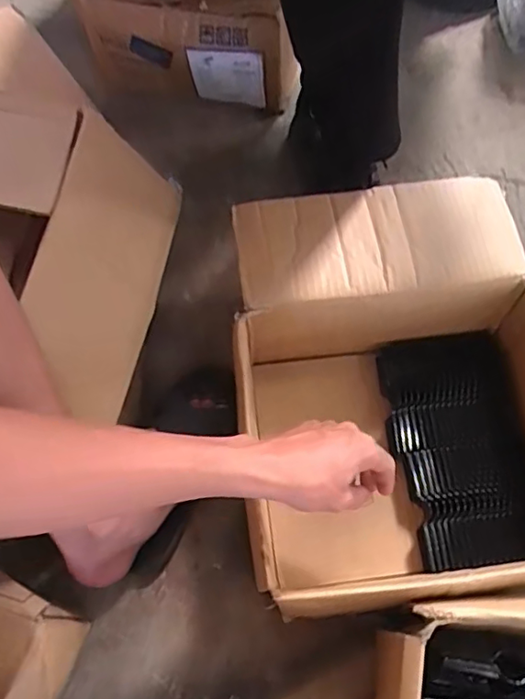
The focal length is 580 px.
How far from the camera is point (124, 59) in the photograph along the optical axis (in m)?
0.862

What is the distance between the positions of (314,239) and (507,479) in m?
0.334

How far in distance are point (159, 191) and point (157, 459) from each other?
14.10 inches

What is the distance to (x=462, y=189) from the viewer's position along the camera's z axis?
25.58 inches

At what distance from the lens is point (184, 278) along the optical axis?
31.14 inches

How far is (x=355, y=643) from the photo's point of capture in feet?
1.837

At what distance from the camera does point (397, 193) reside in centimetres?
65.0

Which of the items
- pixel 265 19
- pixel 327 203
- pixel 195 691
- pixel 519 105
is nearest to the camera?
pixel 195 691

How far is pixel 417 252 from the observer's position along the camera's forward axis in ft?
1.970

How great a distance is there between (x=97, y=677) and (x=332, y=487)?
0.351 m

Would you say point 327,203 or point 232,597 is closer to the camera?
point 232,597

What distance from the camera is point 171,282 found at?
786 millimetres

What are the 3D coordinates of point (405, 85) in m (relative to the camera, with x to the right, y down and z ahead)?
(0.217, -0.390, 0.920)

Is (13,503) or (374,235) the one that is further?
(374,235)

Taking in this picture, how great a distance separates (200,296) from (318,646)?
0.456m

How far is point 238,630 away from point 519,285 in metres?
0.467

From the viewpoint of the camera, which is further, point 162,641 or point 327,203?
point 327,203

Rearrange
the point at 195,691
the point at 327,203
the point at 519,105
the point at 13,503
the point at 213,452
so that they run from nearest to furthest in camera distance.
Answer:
the point at 13,503 → the point at 213,452 → the point at 195,691 → the point at 327,203 → the point at 519,105

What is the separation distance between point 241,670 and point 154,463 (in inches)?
12.52

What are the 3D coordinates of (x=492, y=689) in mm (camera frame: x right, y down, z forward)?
(212, 313, 484)

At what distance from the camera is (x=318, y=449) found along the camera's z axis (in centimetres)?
45.4

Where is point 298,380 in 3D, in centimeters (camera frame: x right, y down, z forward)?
(4.4, 4.0, 69.3)

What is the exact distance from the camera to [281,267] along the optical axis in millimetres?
608
